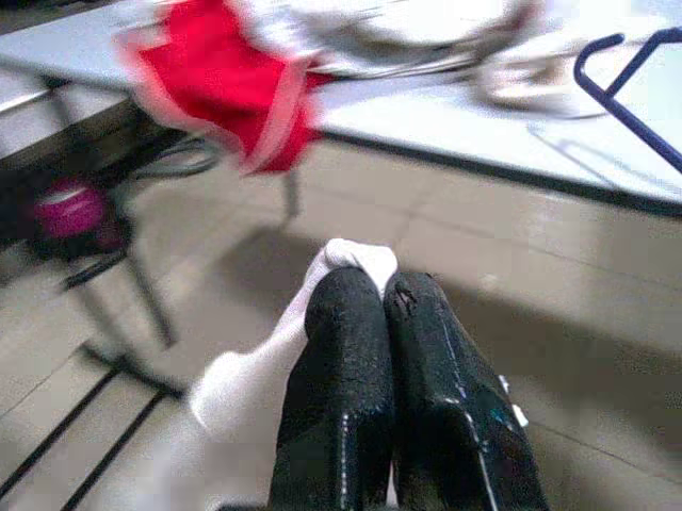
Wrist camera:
[request] Which has more distance from the camera: the point at (340, 281) or the point at (146, 451)? Answer in a sentence.
[reply] It would be the point at (146, 451).
[request] the depth at the point at (593, 187)? No need to be exact. Answer in a sentence.
[reply] It's 28 cm away.
[request] hey which is further back, the point at (591, 194) or the point at (440, 295)
Answer in a sentence.
[reply] The point at (591, 194), it's more distant.
[request] Please report the distance between the lens and the point at (418, 375). No need to be exact. Answer in a sentence.
[reply] It's 6 cm away.
[request] Depth reading at the point at (37, 388)? No need to be exact. Tell me briefly.
[reply] Somewhere near 92 cm.
[request] distance from the point at (418, 375) to the point at (591, 194)? No need to be exact. Answer in a sentence.
[reply] It's about 28 cm.
